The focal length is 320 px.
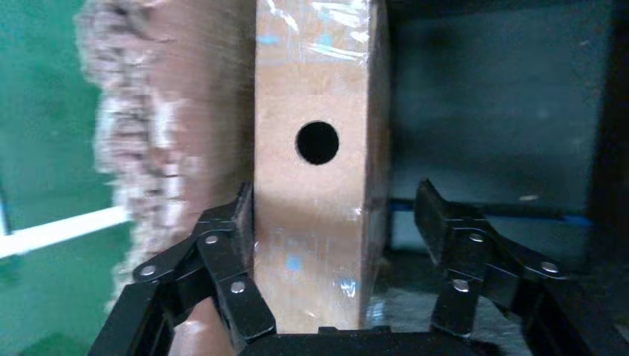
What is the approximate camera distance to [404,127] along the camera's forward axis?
0.900 ft

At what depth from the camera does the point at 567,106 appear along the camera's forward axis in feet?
0.77

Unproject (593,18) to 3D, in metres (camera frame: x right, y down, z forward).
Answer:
(0.189, -0.112, 0.219)

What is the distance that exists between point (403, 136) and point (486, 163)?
0.07 metres

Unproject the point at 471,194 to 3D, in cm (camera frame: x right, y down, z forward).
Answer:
(12.9, 1.1, 26.7)

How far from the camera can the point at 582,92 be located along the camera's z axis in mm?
228

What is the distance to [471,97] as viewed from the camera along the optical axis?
25.3cm

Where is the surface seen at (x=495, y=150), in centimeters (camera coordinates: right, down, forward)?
(14.3, -2.5, 25.5)

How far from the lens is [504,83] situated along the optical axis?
0.24m

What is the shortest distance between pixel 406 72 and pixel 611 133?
0.15 m

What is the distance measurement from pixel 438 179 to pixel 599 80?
5.00 inches

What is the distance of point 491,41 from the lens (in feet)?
0.79

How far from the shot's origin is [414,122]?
0.889ft

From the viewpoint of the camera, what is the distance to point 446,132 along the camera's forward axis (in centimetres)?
26.4

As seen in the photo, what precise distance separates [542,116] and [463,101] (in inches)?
2.24

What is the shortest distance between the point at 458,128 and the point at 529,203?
0.08 m

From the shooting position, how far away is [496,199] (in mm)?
261
